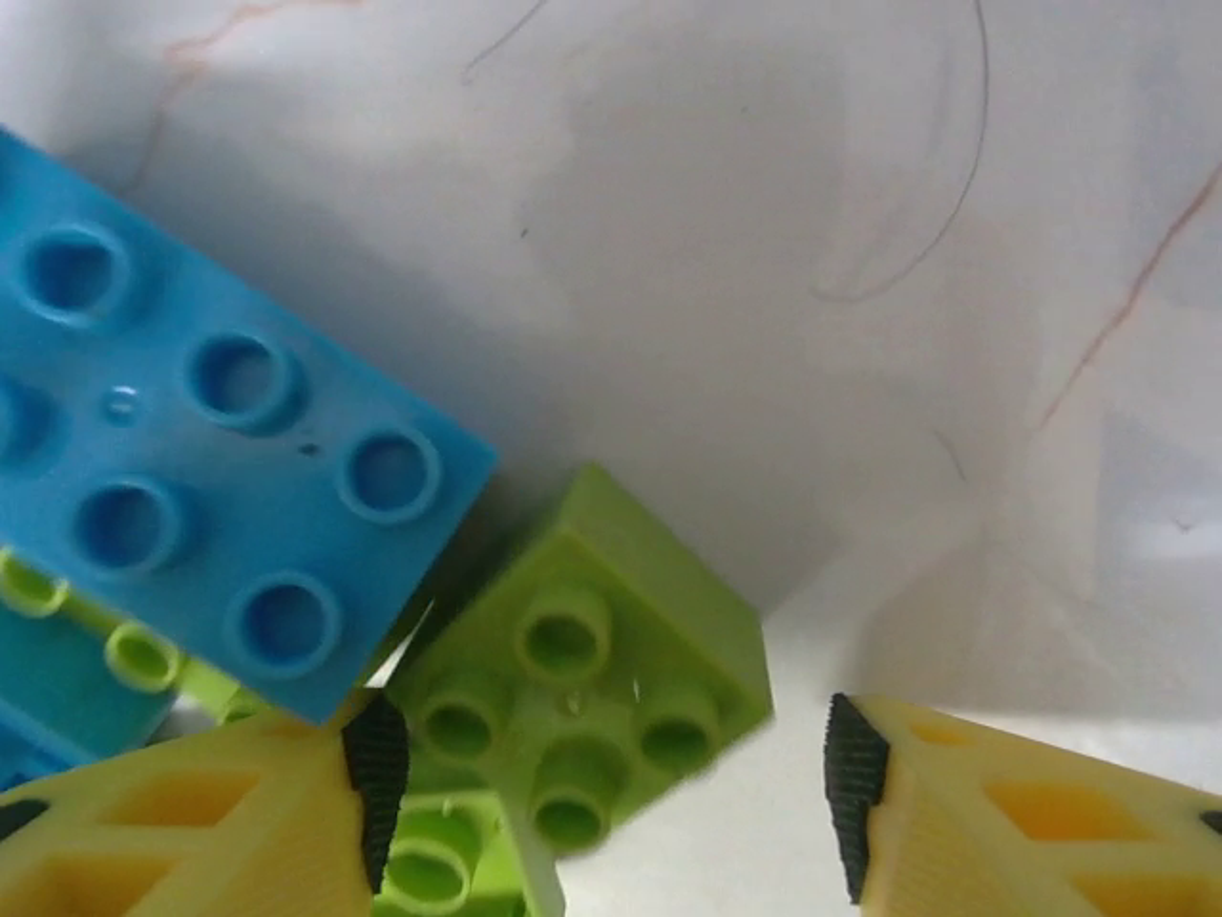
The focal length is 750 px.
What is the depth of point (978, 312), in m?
0.080
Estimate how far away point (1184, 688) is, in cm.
9.4
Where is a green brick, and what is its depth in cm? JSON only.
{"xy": [600, 669], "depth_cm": 7.5}
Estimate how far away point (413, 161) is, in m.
0.081
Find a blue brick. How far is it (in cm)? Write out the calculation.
Pixel: (226, 478)
Opposite edges: (68, 579), (253, 291)
Apparent size = √((253 - 68)² + (579 - 291)²) = 342 px
Physical size ≈ 3.1 cm
Depth = focal length × physical size / apparent size = 750 × 3.1 / 342 = 6.8 cm
